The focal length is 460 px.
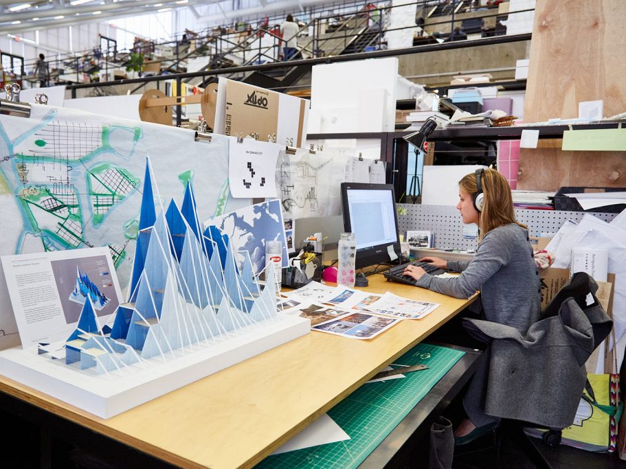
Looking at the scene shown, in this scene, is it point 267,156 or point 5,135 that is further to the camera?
point 267,156

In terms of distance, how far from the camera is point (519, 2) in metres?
7.40

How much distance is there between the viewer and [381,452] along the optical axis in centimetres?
78

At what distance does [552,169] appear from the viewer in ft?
7.61

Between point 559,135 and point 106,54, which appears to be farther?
point 106,54

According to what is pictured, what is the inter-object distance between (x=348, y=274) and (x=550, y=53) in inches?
65.2

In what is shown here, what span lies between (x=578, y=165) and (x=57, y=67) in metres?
16.1

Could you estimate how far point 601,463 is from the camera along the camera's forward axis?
1.96 metres

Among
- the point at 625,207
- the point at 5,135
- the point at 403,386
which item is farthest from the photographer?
the point at 625,207

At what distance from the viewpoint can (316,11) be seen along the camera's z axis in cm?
1429

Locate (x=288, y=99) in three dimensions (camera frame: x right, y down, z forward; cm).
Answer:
(-9, -52, 174)

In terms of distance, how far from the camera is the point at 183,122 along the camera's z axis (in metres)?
6.55

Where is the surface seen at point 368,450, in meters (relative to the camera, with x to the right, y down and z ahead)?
(0.10, 0.37, 0.79)

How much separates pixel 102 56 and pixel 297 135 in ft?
47.5

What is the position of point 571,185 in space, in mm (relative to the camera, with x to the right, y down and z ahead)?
(1295, -248, 2278)

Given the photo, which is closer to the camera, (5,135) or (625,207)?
(5,135)

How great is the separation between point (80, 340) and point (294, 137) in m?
1.19

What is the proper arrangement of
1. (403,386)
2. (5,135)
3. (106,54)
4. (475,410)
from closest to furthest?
(5,135), (403,386), (475,410), (106,54)

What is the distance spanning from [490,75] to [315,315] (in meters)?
7.33

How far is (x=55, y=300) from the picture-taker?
0.93 meters

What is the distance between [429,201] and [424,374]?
1502mm

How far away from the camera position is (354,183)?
181 centimetres

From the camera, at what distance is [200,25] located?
1722 cm
